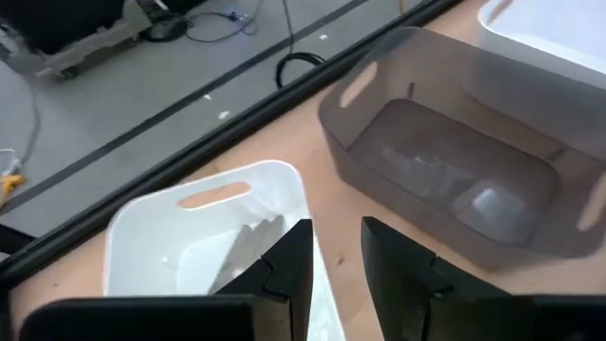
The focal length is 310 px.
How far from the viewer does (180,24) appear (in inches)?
78.14

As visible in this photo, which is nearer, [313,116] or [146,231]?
[146,231]

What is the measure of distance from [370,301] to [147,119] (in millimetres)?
1664

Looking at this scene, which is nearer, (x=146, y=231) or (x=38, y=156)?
(x=146, y=231)

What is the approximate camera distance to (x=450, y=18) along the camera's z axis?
39.8 centimetres

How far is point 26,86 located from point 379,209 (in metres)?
2.469

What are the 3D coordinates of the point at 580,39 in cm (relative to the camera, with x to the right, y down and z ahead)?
(28.9, -13.6, 32.0)

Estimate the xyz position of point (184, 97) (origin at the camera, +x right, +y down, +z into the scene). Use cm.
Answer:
(-62.9, -38.8, 165.8)

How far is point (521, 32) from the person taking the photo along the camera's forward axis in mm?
344

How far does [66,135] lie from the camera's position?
164.1cm

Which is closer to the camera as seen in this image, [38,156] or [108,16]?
[38,156]

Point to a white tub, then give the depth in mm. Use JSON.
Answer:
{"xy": [202, 229], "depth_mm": 269}

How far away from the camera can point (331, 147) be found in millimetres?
260

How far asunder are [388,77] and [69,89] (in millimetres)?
2158

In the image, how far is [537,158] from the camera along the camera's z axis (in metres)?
0.282

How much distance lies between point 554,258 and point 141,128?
1.731 meters

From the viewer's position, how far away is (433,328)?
0.057m

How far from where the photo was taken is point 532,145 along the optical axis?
280 millimetres
